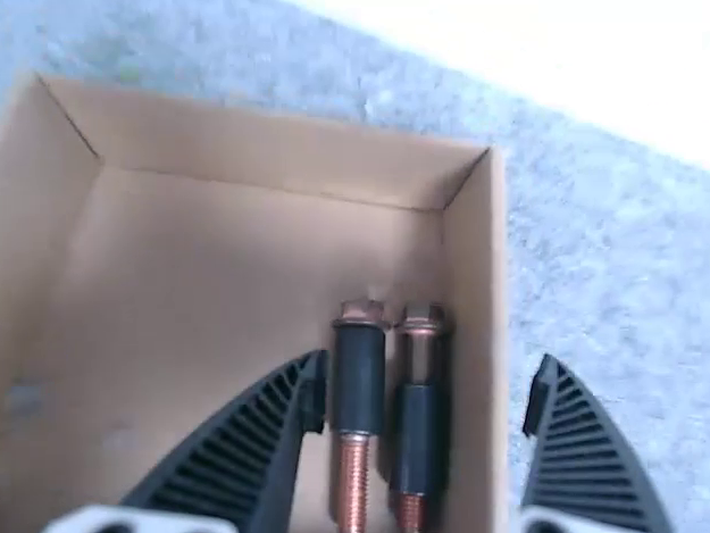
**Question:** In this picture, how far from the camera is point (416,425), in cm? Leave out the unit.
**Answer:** 16.6

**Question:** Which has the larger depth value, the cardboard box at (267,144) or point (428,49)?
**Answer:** point (428,49)

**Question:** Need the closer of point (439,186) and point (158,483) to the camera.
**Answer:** point (158,483)

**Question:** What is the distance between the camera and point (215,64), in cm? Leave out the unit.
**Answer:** 22.7

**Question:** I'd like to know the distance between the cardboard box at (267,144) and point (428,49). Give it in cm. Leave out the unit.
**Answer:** 10.7

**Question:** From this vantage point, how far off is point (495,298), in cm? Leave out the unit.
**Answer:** 14.8

